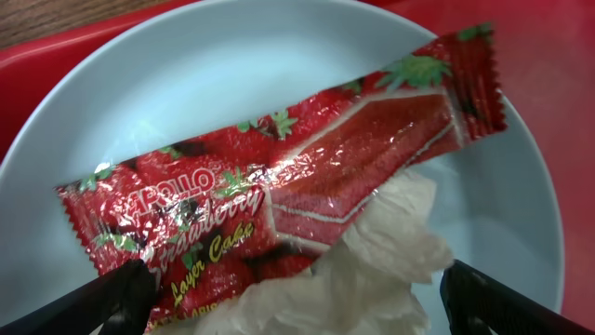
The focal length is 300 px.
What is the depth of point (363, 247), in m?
0.094
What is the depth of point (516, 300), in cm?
6.6
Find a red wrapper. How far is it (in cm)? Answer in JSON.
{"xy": [228, 206], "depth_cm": 9.3}
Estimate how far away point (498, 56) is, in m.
0.115
